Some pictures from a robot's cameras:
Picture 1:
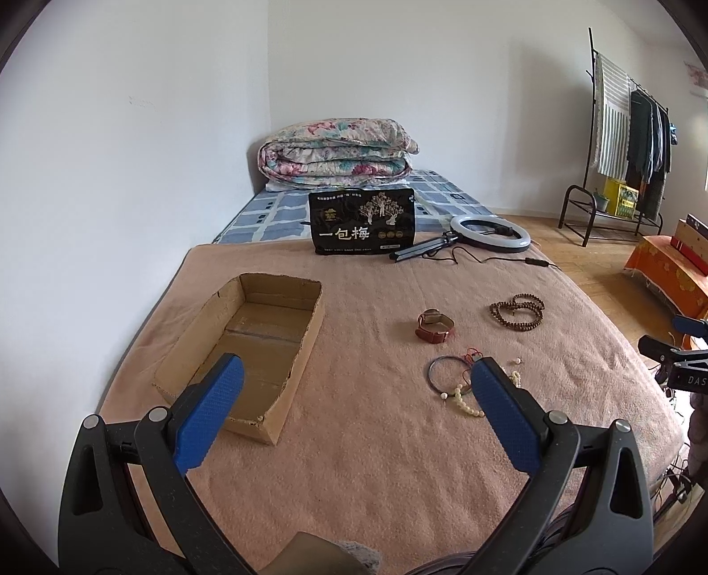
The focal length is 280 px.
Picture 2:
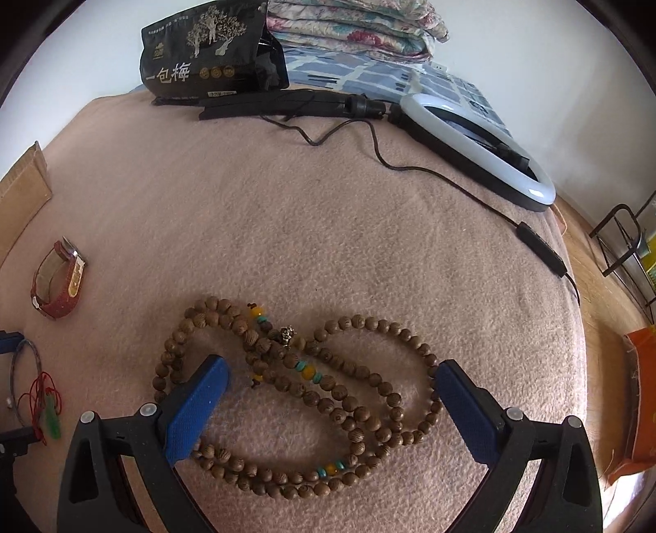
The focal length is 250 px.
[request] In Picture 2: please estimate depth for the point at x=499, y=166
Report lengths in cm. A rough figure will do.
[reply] 19
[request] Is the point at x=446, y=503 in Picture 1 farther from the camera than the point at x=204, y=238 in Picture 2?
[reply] Yes.
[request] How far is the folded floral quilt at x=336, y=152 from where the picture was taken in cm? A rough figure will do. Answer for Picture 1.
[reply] 114
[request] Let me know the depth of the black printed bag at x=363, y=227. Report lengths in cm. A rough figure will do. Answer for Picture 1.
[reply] 61
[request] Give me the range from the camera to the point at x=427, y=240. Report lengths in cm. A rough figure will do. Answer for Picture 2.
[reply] 16
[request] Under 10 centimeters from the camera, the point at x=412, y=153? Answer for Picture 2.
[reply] No.
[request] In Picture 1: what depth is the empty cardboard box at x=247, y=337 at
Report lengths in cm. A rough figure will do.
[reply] 41
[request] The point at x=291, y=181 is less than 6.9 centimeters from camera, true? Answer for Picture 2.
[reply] No.
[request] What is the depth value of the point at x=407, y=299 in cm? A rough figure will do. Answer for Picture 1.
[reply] 50
